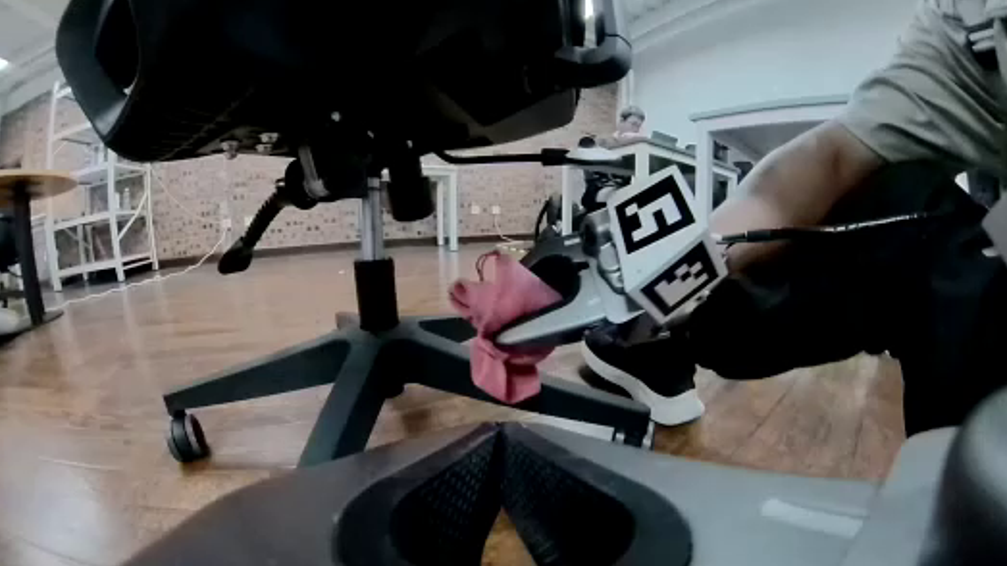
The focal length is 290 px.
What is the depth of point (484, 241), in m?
3.389
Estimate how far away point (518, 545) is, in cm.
23.2
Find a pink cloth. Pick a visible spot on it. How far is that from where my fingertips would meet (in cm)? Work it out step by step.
Where the fingertips would meet: pixel (522, 419), depth ~ 11.0 cm
Pink cloth: pixel (507, 372), depth ~ 25.2 cm
Ahead = object depth - fingertip depth = 25.2 - 11.0 = 14.2 cm
Right of the fingertips ~ -0.4 cm
Down from the fingertips ~ 2.4 cm
Straight-line distance = sqrt(ahead**2 + right**2 + down**2) = sqrt(14.2**2 + (-0.4)**2 + 2.4**2) = 14.4 cm
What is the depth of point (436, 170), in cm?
242.1
